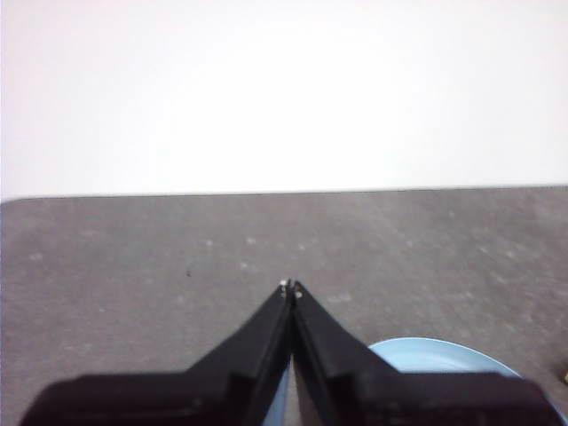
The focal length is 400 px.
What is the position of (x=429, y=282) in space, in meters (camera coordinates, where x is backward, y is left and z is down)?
(-0.564, -0.194, 0.096)

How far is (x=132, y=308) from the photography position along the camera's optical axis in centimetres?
47.5

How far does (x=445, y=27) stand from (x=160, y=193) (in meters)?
0.623

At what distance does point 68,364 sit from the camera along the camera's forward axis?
39.4cm

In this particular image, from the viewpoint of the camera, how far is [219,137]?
76.0cm

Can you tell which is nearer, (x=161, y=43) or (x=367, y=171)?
(x=161, y=43)

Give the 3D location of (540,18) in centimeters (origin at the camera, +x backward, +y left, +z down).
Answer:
(-77.5, -48.2, -37.7)

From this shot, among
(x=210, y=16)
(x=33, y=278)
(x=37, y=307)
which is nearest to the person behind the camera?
(x=37, y=307)

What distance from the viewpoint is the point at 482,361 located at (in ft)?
1.326

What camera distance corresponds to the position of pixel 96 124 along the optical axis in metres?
0.710

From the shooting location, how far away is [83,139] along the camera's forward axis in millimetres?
717

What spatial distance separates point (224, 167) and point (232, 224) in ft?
0.488

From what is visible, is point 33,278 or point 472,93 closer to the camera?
point 33,278

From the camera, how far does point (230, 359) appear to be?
82mm

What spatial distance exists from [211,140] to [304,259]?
1.024ft

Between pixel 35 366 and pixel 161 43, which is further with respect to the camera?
pixel 161 43

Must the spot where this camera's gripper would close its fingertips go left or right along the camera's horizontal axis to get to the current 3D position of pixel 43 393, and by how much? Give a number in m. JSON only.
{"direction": "left", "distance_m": 0.034}

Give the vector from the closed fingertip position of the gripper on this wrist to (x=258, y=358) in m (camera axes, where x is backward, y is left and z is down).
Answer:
(0.050, 0.006, 0.003)

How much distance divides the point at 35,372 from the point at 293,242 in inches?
14.65

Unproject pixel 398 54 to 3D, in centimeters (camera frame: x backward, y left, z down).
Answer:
(-75.7, -20.2, -29.8)

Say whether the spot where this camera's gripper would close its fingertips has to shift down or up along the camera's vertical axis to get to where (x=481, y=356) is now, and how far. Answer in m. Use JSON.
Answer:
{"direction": "down", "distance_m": 0.116}

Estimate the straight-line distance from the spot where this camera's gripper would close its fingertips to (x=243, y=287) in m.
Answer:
0.404

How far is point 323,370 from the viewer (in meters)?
0.078

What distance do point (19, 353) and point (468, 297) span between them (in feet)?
1.716

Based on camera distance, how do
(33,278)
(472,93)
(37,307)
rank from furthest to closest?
(472,93)
(33,278)
(37,307)

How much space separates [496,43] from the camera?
78.2 cm

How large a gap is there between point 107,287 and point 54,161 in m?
0.341
